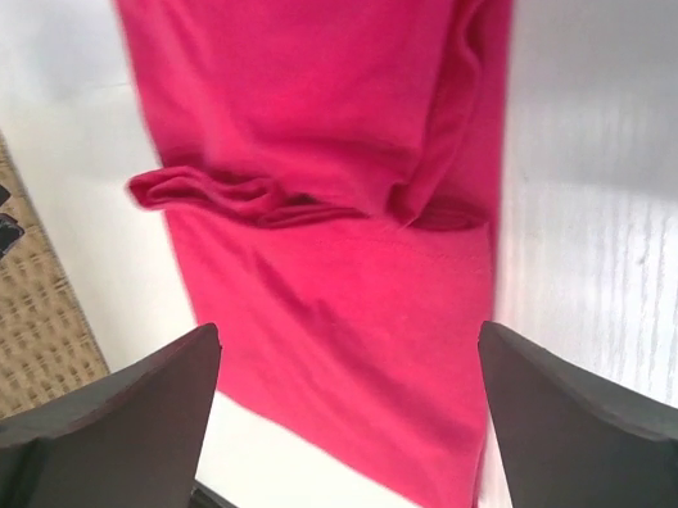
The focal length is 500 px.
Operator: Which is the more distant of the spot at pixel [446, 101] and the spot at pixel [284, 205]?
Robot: The spot at pixel [284, 205].
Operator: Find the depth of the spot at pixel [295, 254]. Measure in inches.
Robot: About 10.6 in.
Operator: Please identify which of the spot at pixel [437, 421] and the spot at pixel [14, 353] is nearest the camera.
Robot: The spot at pixel [437, 421].
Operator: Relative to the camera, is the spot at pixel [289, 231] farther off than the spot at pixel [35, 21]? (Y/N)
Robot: N.
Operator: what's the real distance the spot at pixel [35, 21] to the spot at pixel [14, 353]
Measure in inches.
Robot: About 13.5 in.
